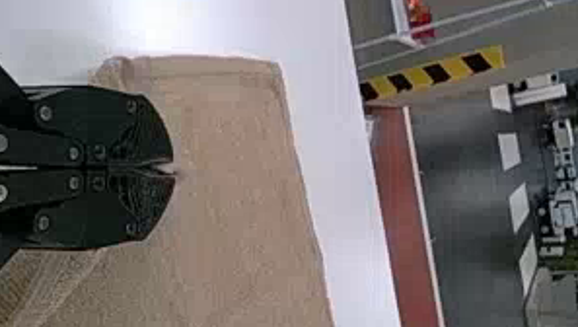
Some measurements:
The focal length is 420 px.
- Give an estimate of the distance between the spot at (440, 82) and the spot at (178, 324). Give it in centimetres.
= 199
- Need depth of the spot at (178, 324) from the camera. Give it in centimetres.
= 28
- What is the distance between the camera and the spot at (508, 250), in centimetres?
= 545
